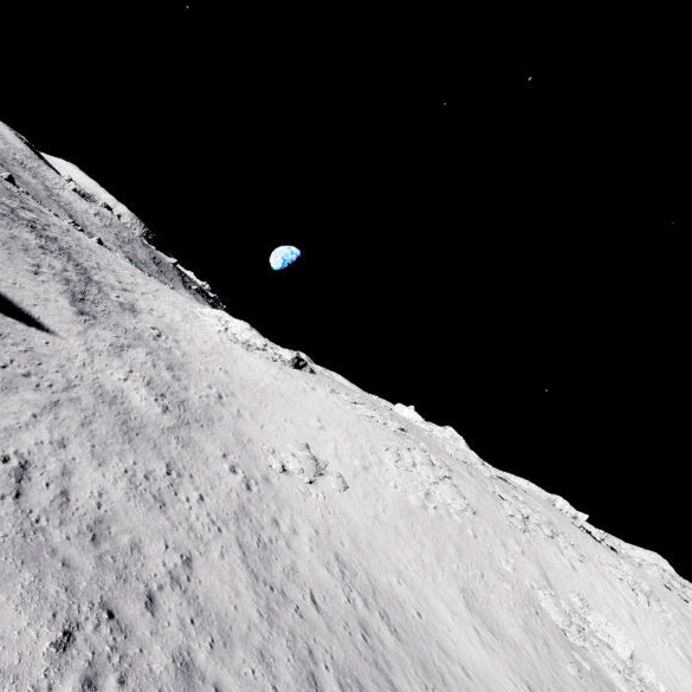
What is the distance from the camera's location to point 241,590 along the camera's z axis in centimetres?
1111

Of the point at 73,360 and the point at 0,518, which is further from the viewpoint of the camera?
the point at 73,360

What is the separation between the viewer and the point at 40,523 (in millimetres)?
8770

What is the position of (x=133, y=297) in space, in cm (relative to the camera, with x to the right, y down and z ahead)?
(-1882, -424, 3322)

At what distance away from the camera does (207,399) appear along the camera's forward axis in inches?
916

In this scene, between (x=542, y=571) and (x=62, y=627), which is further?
(x=542, y=571)

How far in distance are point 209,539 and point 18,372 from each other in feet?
30.3

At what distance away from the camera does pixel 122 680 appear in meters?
6.88

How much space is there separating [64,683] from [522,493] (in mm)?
42344

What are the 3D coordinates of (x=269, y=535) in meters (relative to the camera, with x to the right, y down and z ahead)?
(-2.97, 7.34, 14.85)

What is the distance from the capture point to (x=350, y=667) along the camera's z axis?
11.0 m

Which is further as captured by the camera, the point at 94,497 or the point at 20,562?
the point at 94,497

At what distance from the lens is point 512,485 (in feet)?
138

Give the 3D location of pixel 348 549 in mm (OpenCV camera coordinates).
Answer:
(111, 9365, 17666)

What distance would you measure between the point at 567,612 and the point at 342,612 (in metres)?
18.6

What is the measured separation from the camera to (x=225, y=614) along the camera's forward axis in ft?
32.6

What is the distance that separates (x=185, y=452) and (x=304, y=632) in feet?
28.5

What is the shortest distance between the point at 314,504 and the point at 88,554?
39.4ft

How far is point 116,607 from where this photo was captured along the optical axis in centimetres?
811

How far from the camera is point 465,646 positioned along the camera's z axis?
1612 centimetres

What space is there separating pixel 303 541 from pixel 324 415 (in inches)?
645

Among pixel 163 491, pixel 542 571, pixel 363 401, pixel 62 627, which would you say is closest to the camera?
pixel 62 627

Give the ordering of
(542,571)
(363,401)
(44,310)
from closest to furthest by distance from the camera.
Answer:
1. (44,310)
2. (542,571)
3. (363,401)
